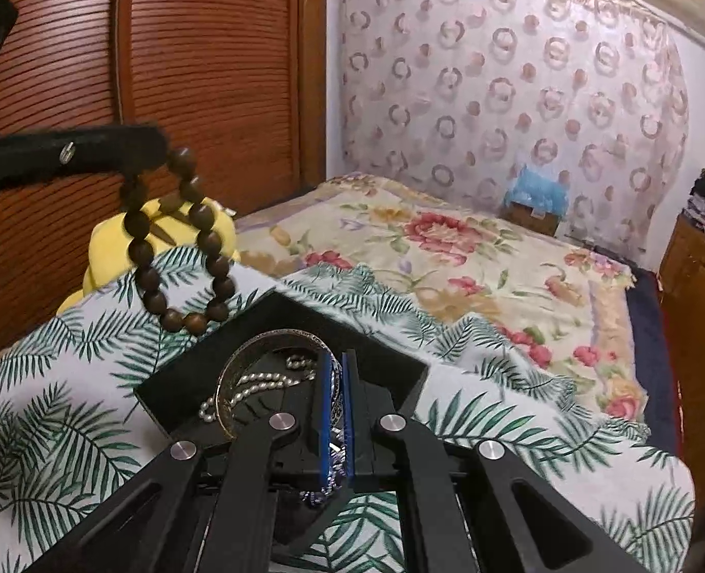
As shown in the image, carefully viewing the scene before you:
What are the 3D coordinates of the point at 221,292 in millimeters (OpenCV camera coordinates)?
(-63, 3, 143)

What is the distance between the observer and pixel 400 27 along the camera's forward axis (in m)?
1.47

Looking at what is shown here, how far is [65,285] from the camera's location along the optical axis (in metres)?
0.61

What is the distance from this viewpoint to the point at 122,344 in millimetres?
245

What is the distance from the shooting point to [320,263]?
2.816 feet

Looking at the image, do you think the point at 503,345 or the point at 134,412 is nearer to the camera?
the point at 134,412

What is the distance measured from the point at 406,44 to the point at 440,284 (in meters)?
1.67

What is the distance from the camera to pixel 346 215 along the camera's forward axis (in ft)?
3.62

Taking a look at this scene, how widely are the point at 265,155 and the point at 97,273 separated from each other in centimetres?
82.7

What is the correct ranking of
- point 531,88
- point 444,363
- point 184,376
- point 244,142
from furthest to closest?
1. point 531,88
2. point 244,142
3. point 444,363
4. point 184,376

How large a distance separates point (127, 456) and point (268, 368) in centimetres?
13.5

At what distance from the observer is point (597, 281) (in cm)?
85.4

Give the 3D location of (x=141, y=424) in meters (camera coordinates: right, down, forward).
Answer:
(-0.159, 0.106, 0.183)

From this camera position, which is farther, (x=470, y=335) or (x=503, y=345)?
(x=470, y=335)

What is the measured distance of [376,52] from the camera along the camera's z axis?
1.64 metres

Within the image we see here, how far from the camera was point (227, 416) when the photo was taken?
5.59 inches

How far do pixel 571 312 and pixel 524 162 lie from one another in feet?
4.10

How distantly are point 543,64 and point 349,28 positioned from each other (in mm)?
1280

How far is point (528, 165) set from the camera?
1580mm

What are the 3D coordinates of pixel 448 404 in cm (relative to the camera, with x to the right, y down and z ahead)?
(7.1, 8.6, 21.4)

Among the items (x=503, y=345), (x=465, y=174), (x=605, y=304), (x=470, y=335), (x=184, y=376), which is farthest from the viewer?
(x=465, y=174)

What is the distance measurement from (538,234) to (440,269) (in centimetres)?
55.0

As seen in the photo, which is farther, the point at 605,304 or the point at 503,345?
the point at 605,304
